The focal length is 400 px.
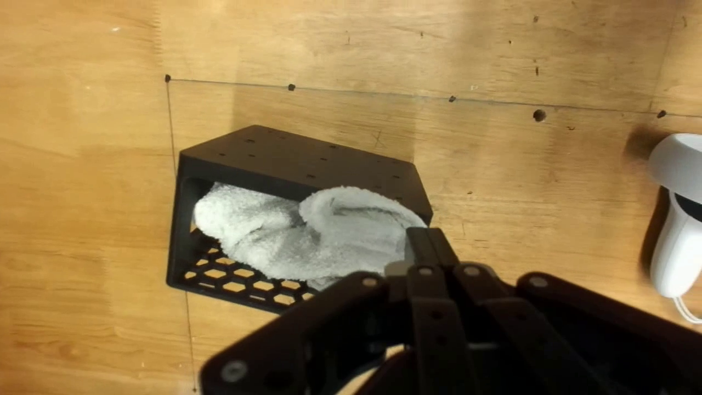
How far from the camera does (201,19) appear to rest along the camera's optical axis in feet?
1.022

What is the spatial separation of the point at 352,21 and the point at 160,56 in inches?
6.15

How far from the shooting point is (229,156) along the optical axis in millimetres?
222

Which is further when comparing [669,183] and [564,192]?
[564,192]

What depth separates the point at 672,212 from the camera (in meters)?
0.311

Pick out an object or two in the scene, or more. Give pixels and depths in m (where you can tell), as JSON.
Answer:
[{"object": "table", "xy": [88, 247], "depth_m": 0.375}, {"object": "white VR controller", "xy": [675, 241], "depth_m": 0.307}, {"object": "black box", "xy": [307, 164], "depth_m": 0.243}, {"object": "white towel", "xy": [263, 236]}]

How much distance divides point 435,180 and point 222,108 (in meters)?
0.185

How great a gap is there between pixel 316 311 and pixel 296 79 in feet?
0.820

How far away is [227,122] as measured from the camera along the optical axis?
33.3 cm

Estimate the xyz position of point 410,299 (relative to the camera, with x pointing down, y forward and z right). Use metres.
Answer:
(0.026, 0.106, 0.015)

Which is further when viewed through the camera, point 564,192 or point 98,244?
point 98,244

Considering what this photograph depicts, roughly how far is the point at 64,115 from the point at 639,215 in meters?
0.487

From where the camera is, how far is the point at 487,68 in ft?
1.008

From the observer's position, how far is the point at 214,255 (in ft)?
0.847

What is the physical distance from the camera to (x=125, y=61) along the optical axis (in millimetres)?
325

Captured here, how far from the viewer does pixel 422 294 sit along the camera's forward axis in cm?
11.3

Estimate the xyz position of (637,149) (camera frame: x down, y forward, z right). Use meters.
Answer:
(-0.040, 0.316, 0.223)

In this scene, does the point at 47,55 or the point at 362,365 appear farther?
the point at 47,55
